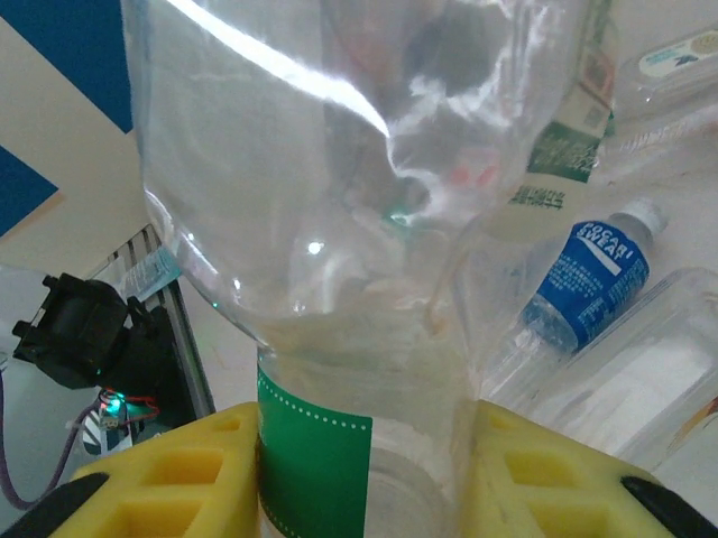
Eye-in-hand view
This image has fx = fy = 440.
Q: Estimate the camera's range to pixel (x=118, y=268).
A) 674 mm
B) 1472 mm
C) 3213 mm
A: A
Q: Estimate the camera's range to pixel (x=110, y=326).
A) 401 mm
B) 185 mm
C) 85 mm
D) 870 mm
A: A
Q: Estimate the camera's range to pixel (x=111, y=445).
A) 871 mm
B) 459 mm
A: B
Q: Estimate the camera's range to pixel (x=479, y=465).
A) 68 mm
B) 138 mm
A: A
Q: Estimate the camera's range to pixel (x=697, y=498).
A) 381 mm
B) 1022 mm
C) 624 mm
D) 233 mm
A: D
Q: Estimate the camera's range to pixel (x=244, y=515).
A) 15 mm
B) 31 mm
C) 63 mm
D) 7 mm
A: C
